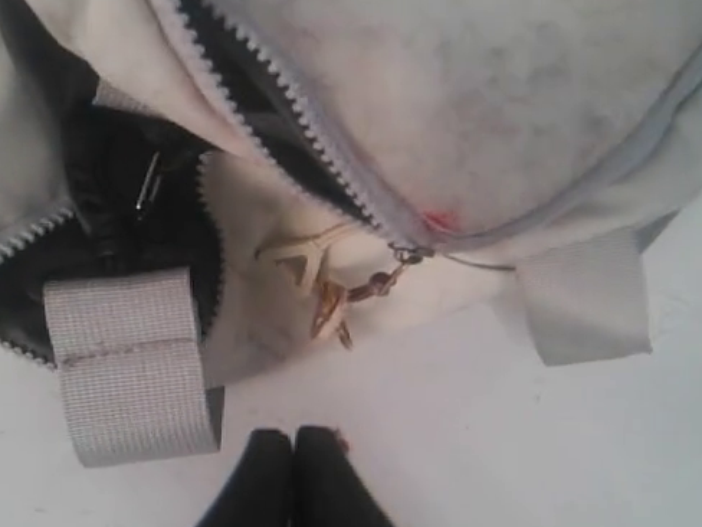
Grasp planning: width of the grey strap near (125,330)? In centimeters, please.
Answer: 3.4
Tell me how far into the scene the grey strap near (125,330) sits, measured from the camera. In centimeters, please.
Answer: 17.9
